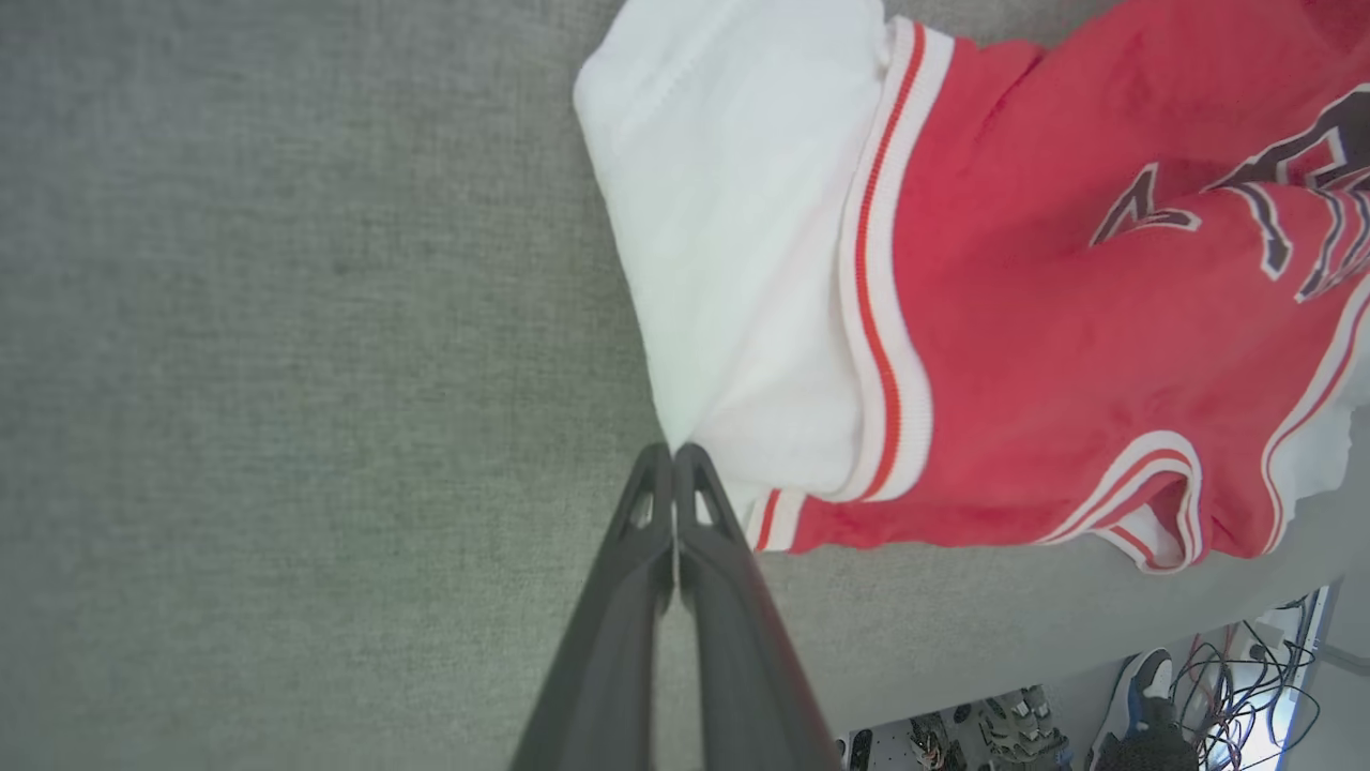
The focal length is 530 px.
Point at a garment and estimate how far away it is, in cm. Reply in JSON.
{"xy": [1016, 353], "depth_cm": 13.3}
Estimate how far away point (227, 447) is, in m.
0.105
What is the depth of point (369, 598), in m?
0.123
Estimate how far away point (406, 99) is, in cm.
10.2
